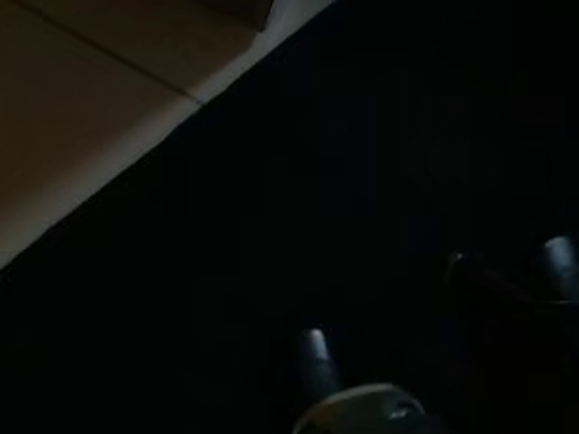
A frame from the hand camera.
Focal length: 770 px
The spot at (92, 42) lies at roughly 610 mm from the camera.
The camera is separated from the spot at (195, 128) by 629 mm.
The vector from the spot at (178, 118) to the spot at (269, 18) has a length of 110 mm.
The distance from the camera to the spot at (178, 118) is 619 mm.
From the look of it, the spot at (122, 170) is 612 mm from the camera.
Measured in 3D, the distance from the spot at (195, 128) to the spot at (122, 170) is 70 mm.
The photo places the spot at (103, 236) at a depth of 614 mm.
